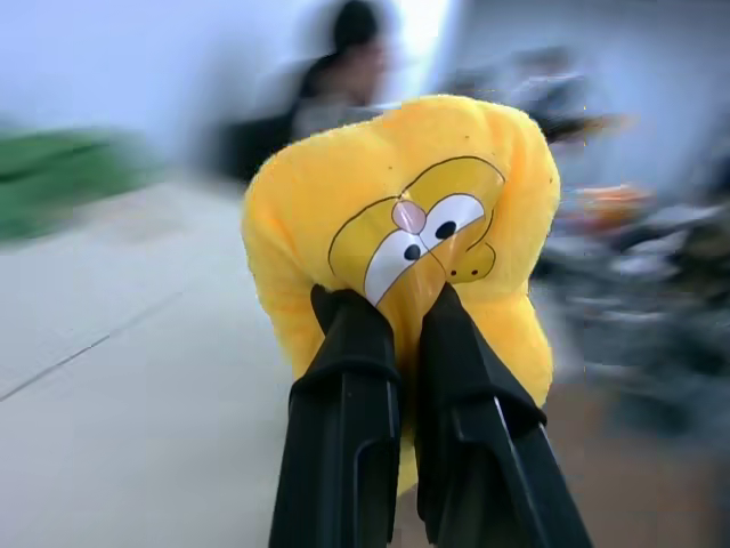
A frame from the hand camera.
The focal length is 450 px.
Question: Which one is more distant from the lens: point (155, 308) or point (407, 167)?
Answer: The more distant is point (155, 308).

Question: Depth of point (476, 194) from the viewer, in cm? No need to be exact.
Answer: The depth is 9 cm.

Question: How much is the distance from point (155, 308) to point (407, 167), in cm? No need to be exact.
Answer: It comes to 35 cm.

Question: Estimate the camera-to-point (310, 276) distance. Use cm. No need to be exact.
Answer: Maybe 9 cm.

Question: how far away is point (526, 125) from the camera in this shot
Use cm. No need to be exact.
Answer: The camera is 10 cm from point (526, 125).

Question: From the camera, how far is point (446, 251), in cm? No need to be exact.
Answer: I'd say 9 cm.

